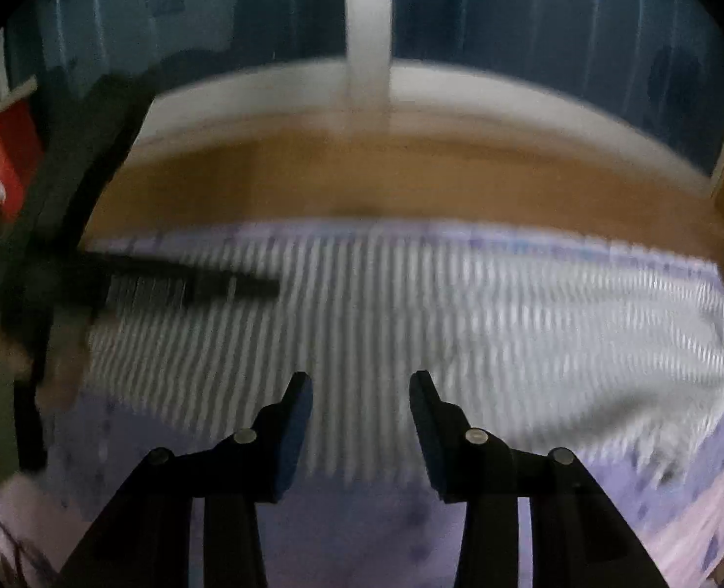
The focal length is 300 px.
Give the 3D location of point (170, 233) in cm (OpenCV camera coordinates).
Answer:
(-18.2, -5.9, 24.2)

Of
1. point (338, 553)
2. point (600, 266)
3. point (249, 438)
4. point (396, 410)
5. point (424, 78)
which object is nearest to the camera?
point (249, 438)

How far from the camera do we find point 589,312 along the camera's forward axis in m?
0.184

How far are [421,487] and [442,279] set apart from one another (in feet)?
0.436

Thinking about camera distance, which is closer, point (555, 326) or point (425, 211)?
point (555, 326)

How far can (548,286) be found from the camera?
0.198 metres

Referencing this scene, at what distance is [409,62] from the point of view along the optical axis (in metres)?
0.265

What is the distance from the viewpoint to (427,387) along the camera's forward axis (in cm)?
10.7

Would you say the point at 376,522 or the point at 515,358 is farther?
the point at 515,358

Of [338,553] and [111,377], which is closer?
[338,553]

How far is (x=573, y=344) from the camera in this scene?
0.170 m

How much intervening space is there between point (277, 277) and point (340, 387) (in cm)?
9.0

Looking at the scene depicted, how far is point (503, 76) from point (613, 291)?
276 millimetres

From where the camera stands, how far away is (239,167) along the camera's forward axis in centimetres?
24.2

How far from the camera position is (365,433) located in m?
0.142

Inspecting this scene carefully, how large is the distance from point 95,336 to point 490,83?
0.484m

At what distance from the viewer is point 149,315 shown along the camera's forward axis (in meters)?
0.186

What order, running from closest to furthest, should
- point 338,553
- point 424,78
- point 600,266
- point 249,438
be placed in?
point 249,438 → point 338,553 → point 600,266 → point 424,78

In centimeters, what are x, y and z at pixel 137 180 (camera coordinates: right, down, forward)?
(-22.4, -11.7, 22.6)

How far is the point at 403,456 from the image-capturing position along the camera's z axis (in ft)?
0.442

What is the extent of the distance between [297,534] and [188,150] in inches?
11.83

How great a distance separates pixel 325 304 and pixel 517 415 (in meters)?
0.136

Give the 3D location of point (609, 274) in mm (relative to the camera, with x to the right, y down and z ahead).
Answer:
(224, -20, 205)
